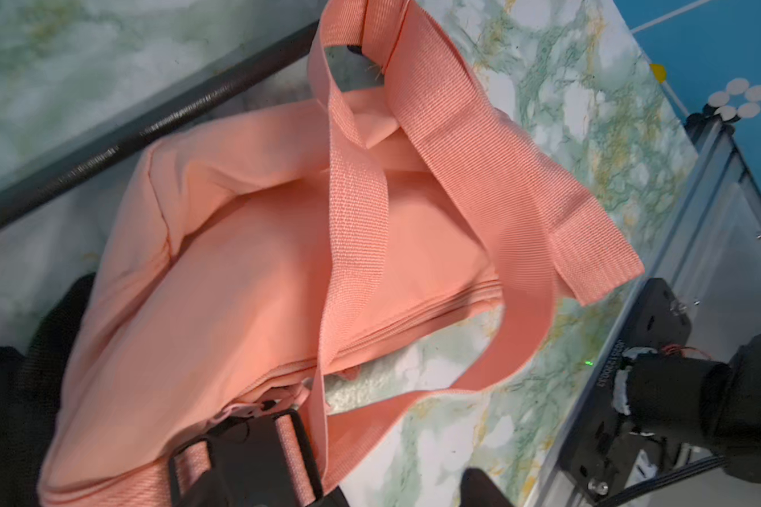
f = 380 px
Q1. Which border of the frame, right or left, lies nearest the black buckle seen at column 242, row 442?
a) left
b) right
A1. a

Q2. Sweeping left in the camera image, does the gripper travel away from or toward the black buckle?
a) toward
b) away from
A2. a

